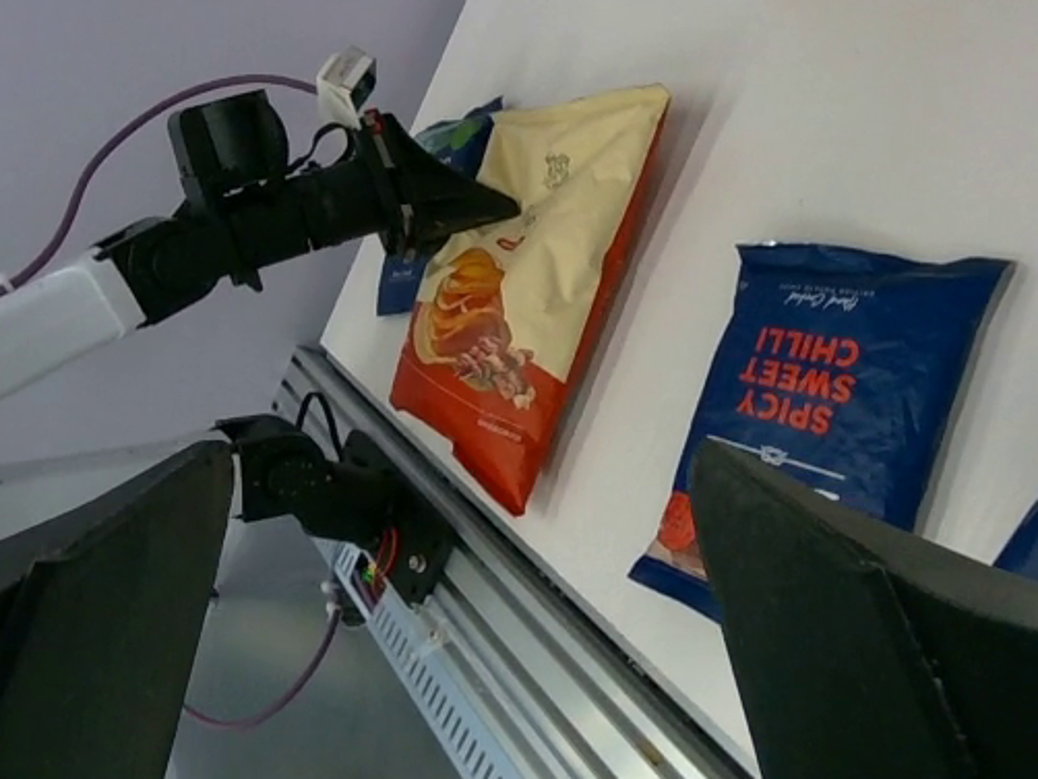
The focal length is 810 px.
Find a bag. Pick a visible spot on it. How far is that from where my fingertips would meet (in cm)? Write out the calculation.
Where the fingertips would meet: pixel (457, 451), depth ≈ 14.9 cm
Bag: pixel (515, 294), depth ≈ 55.1 cm
Ahead = object depth - fingertip depth = 55.1 - 14.9 = 40.2 cm
Right of the fingertips ≈ 3.5 cm
Down from the fingertips ≈ -5.4 cm
Straight-line distance = √(ahead² + right² + down²) = √(40.2² + 3.5² + (-5.4)²) = 40.7 cm
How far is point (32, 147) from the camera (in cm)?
74.1
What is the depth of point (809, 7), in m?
0.48
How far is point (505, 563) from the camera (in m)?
0.56
